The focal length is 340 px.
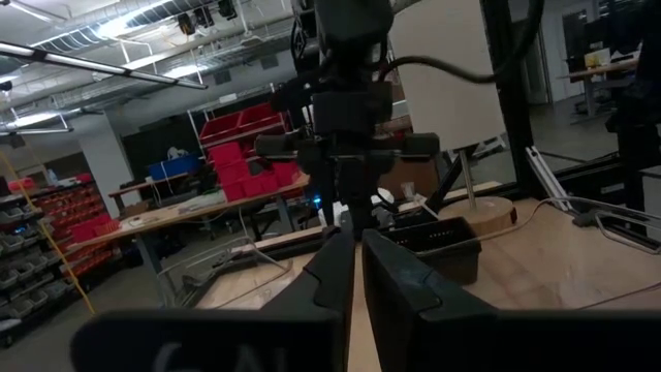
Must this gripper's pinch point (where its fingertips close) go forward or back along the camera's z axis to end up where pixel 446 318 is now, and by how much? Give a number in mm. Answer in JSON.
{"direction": "back", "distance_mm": 54}

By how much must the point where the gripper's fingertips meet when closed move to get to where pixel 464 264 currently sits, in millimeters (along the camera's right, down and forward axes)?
(176, 86, 363)

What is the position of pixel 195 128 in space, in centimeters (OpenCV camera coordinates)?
(-203.2, -90.1, 492.3)

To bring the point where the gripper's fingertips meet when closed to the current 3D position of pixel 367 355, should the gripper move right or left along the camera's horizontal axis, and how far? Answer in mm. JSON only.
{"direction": "right", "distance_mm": 29}

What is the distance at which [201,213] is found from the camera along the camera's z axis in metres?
2.486

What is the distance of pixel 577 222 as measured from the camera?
0.558 meters

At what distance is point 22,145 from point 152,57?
7.841ft

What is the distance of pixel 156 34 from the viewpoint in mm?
4252

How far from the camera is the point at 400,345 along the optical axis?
71 mm

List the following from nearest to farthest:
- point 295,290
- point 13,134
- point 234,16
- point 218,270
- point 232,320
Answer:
point 232,320
point 295,290
point 218,270
point 234,16
point 13,134

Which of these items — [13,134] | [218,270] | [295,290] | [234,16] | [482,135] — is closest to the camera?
[295,290]

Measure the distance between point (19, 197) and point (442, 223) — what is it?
4.632m

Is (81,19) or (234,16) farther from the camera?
(234,16)

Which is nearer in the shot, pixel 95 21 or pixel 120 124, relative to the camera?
pixel 95 21

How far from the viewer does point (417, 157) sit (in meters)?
0.345

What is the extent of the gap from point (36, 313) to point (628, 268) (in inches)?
187.34

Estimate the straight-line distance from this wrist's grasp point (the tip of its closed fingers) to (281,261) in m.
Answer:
0.685

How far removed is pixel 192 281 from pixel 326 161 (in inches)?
22.21

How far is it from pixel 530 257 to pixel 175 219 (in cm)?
256.5

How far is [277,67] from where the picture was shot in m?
4.966

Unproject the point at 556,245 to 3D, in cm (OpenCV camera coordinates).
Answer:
(34.9, 8.7, 51.9)

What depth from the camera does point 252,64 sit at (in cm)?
495.2

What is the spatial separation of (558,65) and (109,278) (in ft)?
21.835

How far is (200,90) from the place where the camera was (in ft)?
16.316

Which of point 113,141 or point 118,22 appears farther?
point 113,141

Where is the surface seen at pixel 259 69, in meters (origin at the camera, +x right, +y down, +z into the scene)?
(-1.094, -1.783, 4.959)

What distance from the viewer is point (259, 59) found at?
4.947 m
